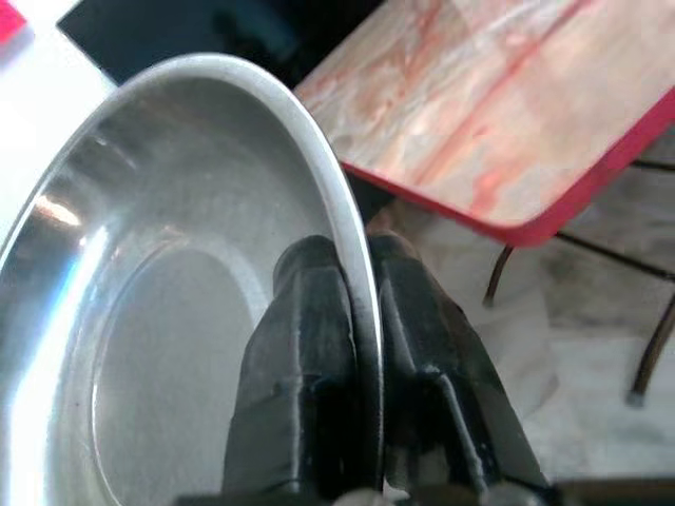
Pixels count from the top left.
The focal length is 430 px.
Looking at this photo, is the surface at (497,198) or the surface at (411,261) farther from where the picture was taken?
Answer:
The surface at (497,198)
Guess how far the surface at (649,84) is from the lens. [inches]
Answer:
7.7 inches
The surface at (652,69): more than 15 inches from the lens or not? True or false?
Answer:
False
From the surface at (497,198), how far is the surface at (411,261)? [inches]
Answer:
6.6 inches
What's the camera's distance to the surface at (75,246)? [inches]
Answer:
7.3 inches
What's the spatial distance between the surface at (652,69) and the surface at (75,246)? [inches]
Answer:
11.0 inches
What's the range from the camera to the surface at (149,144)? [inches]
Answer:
6.4 inches
